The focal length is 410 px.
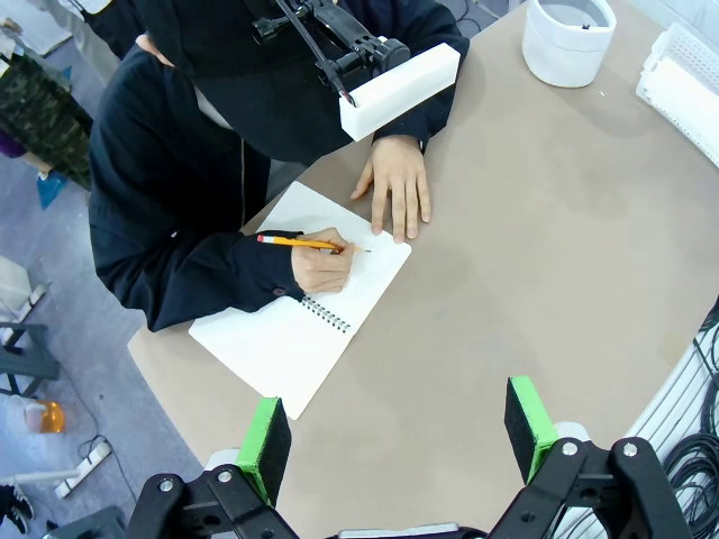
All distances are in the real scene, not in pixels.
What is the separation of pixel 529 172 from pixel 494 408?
331 millimetres

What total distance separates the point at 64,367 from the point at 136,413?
529 millimetres

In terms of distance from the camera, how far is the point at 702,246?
464 mm

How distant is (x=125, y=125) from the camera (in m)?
0.437

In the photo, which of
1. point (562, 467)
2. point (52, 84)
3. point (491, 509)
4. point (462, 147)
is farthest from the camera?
point (52, 84)

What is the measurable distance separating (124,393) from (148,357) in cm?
119.8

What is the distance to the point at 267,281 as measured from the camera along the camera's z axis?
19.84 inches

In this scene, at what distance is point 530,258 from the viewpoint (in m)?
0.510

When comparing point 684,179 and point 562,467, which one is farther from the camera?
point 684,179

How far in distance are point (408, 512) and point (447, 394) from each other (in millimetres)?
163

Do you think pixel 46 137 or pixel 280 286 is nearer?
pixel 280 286

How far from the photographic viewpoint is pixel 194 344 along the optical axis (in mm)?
558

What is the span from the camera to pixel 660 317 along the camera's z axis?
1.497 ft

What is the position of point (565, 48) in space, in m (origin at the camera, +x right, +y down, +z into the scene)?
(0.307, -0.337, 0.483)

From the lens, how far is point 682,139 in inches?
20.05

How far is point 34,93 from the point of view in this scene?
1135 mm

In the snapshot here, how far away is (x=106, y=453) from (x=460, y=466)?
163.5cm

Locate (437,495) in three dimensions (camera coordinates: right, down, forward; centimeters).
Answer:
(9.9, 27.7, 45.4)

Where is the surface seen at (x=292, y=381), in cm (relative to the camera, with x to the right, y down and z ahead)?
(-8.7, 14.0, 52.0)

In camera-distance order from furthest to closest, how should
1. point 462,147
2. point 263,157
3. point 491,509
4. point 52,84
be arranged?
point 52,84 → point 263,157 → point 462,147 → point 491,509

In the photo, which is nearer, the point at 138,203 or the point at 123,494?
the point at 138,203

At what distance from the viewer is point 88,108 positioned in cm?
198.7

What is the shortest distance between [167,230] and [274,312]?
0.194 m
